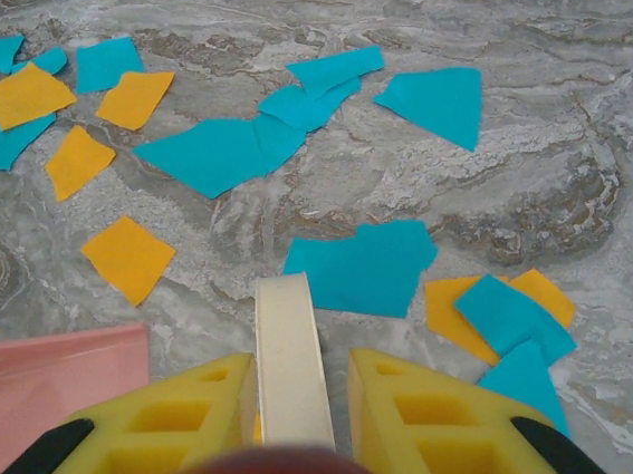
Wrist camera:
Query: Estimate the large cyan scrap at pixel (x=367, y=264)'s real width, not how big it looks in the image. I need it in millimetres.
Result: 54
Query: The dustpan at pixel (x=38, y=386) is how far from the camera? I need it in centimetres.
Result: 25.0
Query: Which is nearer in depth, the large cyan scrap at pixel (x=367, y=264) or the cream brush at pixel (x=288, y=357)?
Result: cream brush
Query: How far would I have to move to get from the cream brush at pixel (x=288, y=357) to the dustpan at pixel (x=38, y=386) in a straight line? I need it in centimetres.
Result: 18.4
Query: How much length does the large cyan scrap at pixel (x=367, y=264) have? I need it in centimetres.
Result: 8.6
